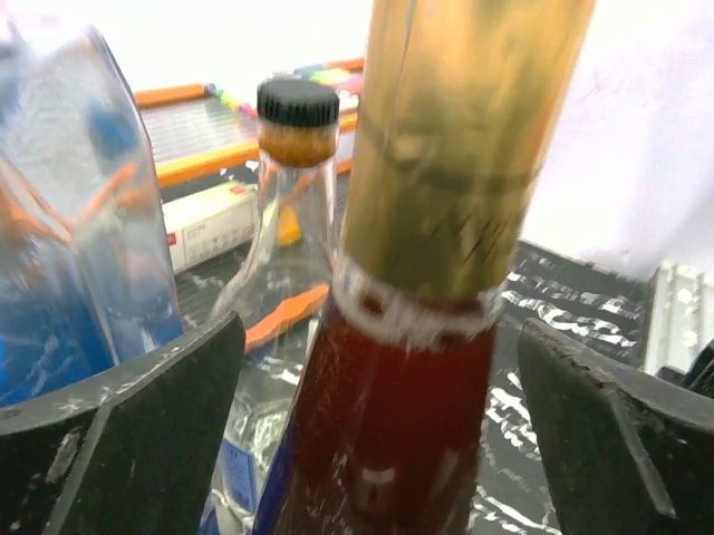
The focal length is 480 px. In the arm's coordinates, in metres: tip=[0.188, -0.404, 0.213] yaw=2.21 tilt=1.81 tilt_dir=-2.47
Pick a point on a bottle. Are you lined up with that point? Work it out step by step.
Bottle: at (276, 292)
Going straight down, the gripper lands: below the picture
Offset right in the picture ≈ -0.039 m
Offset up in the picture ≈ 0.049 m
Picture right, in the arm's axes = (cos(yaw), sin(yaw)) = (cos(2.21), sin(2.21)) = (-0.597, 0.803)
Picture up, in the arm's axes = (-sin(yaw), cos(yaw)) = (-0.803, -0.597)
Move = offset right × picture right + offset up × picture up = -0.039 × (-0.597, 0.803) + 0.049 × (-0.803, -0.597) = (-0.016, -0.061) m
New position = tip + move = (0.188, -0.404) + (-0.016, -0.061) = (0.172, -0.465) m
Length of the move = √((-0.016)² + (-0.061)²) = 0.063 m
Lined up (within 0.02 m)? 0.063 ≥ 0.02, so no
